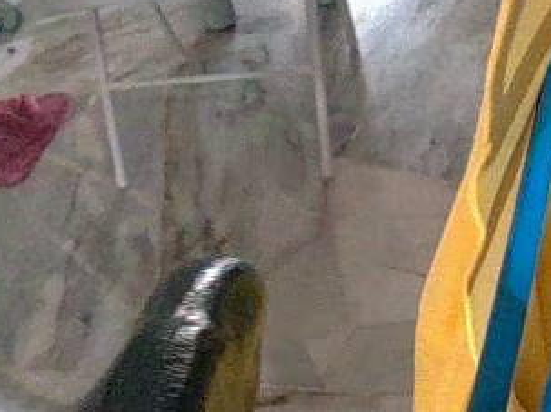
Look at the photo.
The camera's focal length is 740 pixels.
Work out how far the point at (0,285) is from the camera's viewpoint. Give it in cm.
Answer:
132.6 cm from the camera.
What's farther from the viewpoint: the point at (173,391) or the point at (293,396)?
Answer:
That would be the point at (293,396).
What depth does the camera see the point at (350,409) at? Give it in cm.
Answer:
98.4 cm, roughly.
